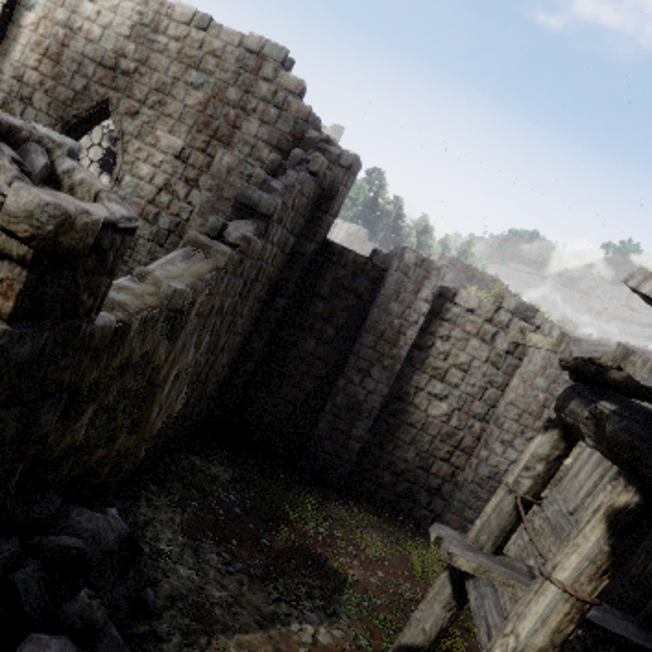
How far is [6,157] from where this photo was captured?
14.9ft

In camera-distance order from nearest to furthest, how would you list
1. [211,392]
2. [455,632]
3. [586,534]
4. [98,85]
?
[586,534] → [455,632] → [211,392] → [98,85]

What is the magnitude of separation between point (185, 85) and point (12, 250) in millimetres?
11329

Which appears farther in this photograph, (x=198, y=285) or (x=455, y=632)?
(x=455, y=632)

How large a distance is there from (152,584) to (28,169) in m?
5.68

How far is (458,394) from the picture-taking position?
51.8 ft

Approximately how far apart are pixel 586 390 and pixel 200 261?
19.9 feet

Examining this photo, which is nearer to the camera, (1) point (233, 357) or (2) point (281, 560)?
(2) point (281, 560)

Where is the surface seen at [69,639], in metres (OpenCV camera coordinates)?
(-2.57, 3.13, 5.60)

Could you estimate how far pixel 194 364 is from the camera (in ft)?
36.2

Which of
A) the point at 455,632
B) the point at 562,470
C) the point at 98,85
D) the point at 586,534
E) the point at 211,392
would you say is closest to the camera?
the point at 586,534

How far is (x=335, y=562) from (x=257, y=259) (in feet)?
19.9

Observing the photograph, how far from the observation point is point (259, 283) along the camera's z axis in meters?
12.6

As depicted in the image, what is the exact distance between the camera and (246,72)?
14.1 m

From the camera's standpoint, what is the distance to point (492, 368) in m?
15.8

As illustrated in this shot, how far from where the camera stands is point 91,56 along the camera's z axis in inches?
579

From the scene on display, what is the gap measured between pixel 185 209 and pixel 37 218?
1047 cm

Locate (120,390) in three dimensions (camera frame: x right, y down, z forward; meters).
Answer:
(-2.94, 0.93, 8.22)

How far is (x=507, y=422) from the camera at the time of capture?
1559 centimetres

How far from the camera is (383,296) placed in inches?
585

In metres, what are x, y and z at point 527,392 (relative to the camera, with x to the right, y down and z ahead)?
(5.13, 1.74, 15.50)

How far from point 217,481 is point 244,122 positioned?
27.5 feet

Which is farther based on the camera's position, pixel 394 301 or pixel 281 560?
pixel 394 301
